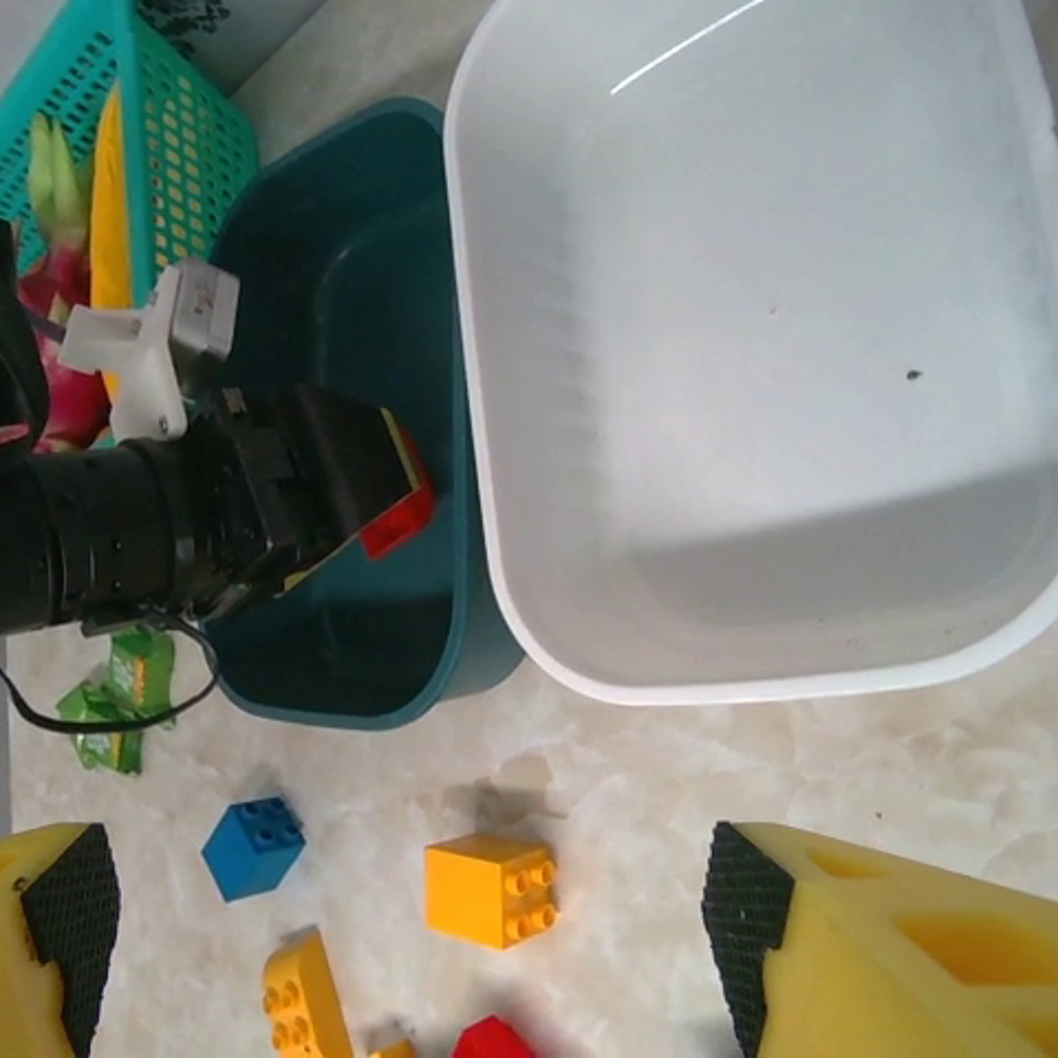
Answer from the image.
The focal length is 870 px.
Is the blue brick at pixel (254, 847) too wide for the jaws at an opening of 20 mm? (yes/no)
yes
Toward the white tray at pixel (787, 375) in the image: is the blue brick at pixel (254, 847) moved up or down?
up
What depth direction, closer to the camera or farther from it, takes the white tray at pixel (787, 375) to the blue brick at pixel (254, 847)?
farther
Compared with the white tray at pixel (787, 375), is the yellow lego brick at pixel (488, 882) on the right or the left in the picture?
left
Does the yellow lego brick at pixel (488, 882) need to move down or up in the image so that it reaches the white tray at pixel (787, 375)?
up
